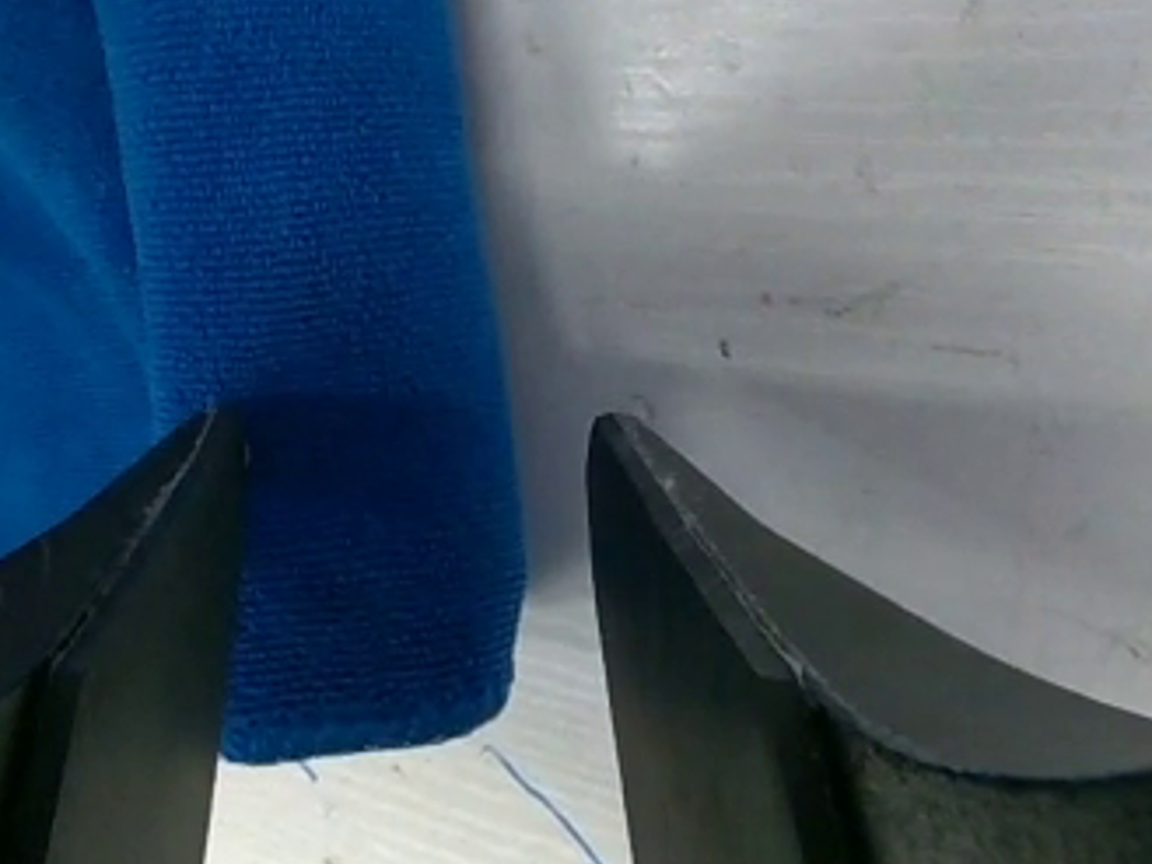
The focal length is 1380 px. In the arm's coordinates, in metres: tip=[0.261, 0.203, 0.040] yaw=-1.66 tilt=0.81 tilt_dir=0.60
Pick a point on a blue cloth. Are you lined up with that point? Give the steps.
Blue cloth: pixel (36, 145)
Going straight down, the gripper lands at: (414, 446)
Error right in the image: about -0.064 m
Error up in the image: about 0.025 m
Image right, in the arm's axes = (cos(yaw), sin(yaw)) = (cos(-1.66), sin(-1.66)) = (-0.089, -0.996)
Image up, in the arm's axes = (-sin(yaw), cos(yaw)) = (0.996, -0.089)
Move = error right * image right + error up * image up = -0.064 * (-0.089, -0.996) + 0.025 * (0.996, -0.089) = (0.031, 0.062) m
Goal = tip + move = (0.261, 0.203) + (0.031, 0.062) = (0.292, 0.265) m
Length of the move = sqrt(0.031^2 + 0.062^2) = 0.069 m
Lined up (within 0.02 m)? 0.069 >= 0.02, so no
